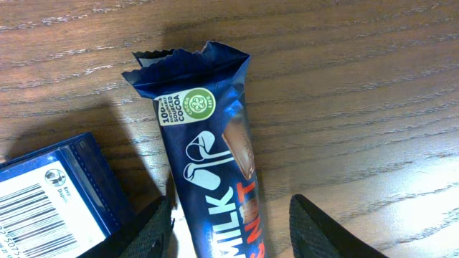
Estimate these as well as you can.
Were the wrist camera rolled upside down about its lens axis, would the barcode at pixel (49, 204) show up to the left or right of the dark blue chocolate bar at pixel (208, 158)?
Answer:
right
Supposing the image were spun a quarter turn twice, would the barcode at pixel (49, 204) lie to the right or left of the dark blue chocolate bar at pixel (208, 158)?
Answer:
right
